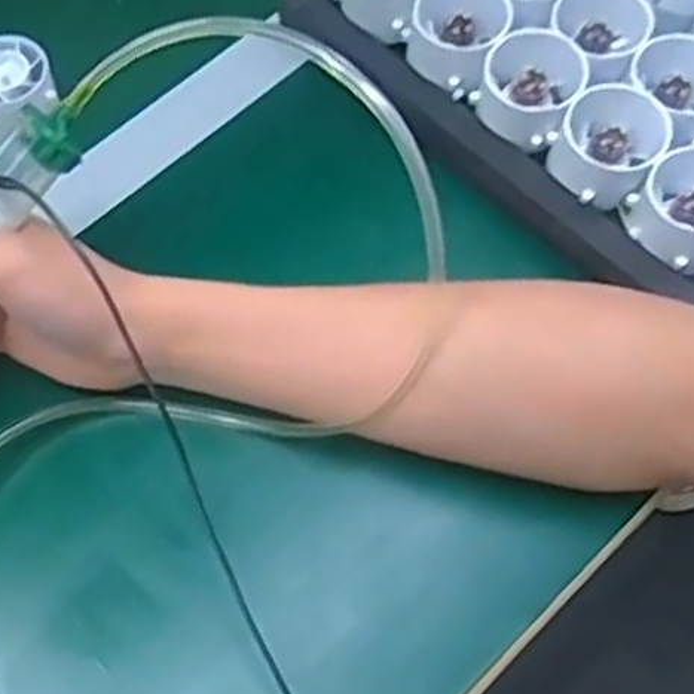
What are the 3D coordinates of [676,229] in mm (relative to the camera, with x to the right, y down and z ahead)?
(151, -51, 470)

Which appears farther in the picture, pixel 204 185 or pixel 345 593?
pixel 204 185

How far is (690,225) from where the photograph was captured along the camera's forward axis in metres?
0.479

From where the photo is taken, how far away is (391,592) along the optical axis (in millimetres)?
410

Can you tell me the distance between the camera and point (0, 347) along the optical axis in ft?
1.426

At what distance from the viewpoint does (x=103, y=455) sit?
41.7cm

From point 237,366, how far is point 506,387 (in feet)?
0.383

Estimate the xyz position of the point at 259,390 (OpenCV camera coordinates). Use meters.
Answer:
(-0.041, 0.021, 0.419)

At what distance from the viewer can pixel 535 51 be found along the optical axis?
51.5cm

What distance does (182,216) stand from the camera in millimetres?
479

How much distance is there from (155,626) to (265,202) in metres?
0.212

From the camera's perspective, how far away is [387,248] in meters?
0.466

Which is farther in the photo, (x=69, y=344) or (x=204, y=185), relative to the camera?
(x=204, y=185)

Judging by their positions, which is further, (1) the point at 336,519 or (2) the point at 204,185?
(2) the point at 204,185

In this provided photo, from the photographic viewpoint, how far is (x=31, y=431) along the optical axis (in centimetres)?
41.9

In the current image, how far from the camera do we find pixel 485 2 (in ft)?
1.744

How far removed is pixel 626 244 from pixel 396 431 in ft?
0.519

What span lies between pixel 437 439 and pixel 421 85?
20.7cm

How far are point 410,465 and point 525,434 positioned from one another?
0.054m

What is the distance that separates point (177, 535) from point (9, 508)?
80 millimetres

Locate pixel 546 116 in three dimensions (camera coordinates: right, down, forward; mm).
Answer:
(95, -111, 497)
